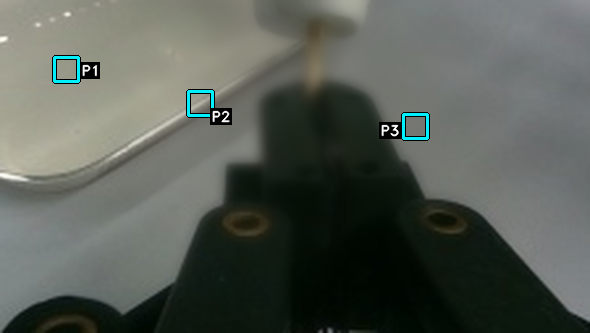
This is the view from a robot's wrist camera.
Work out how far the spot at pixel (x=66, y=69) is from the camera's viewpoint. 7.8in
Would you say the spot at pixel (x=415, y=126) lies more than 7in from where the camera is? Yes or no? Yes
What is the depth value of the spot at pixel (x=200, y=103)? 7.6in
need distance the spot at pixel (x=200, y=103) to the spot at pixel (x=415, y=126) 3.4in
